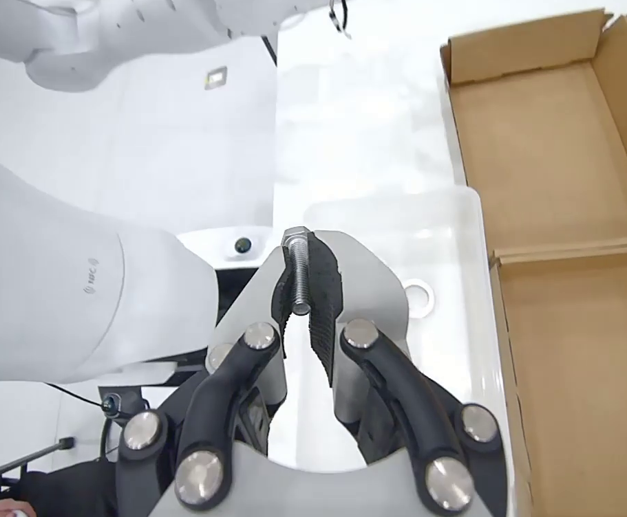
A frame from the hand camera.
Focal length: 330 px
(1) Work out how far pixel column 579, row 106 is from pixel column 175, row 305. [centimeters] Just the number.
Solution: 61.4
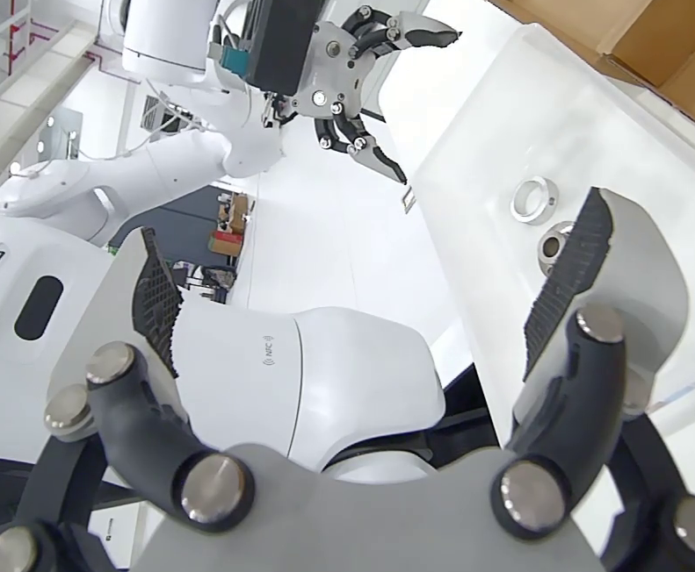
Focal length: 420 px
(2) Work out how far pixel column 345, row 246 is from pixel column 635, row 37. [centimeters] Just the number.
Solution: 249.7
